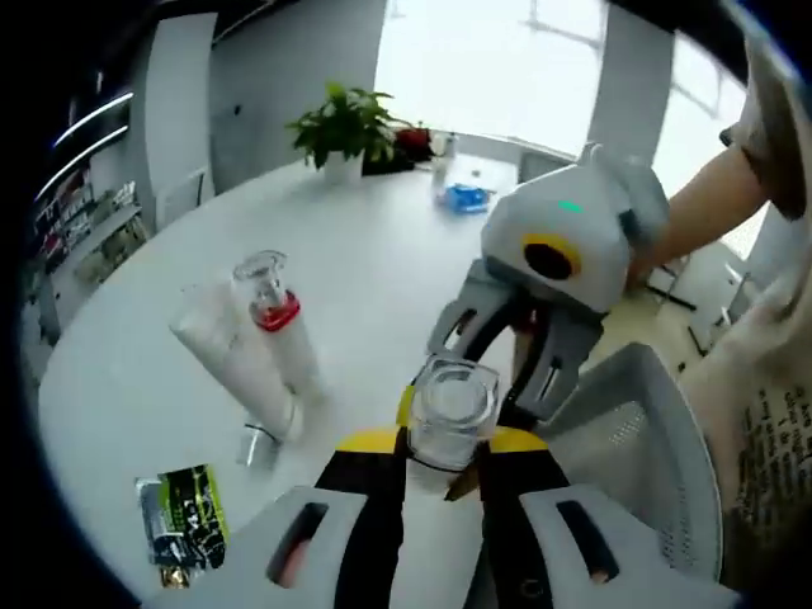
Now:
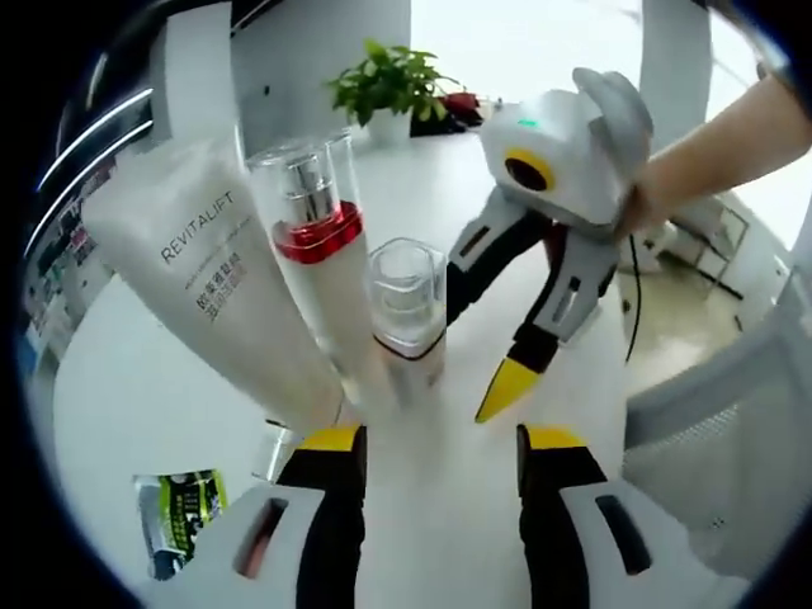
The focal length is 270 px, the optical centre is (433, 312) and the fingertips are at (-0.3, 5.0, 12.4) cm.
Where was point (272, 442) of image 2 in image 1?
[250, 438]
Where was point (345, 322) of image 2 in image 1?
[296, 364]
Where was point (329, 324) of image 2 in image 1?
[286, 365]
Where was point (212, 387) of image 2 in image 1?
[196, 394]
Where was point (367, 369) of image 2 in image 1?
[311, 390]
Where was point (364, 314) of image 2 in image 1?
[306, 357]
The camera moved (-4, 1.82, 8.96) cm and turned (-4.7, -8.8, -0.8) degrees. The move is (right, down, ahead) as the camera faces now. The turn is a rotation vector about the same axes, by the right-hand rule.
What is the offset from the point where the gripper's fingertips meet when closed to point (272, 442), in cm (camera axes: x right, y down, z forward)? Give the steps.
Same point in image 1: (250, 438)
Lens distortion: too large to triangulate
Depth ~ 15.7 cm
Right of the camera ~ -11.9 cm
Down from the camera ~ 9.6 cm
Offset = (right, down, depth) - fingertips = (-11.9, 9.6, 15.7) - (-0.3, 5.0, 12.4) = (-11.6, 4.6, 3.3) cm
Between the fingers? no
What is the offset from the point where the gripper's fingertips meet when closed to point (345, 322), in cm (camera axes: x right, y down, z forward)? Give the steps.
Same point in image 1: (296, 364)
Lens distortion: too large to triangulate
Depth ~ 13.5 cm
Right of the camera = (x - centre x) * depth / focal length = (345 - 433) * 13.5 / 270 = -4.4 cm
Down from the camera = (y - centre y) * depth / focal length = (322 - 312) * 13.5 / 270 = 0.5 cm
Offset = (right, down, depth) - fingertips = (-4.4, 0.5, 13.5) - (-0.3, 5.0, 12.4) = (-4.1, -4.5, 1.1) cm
Between the fingers? no
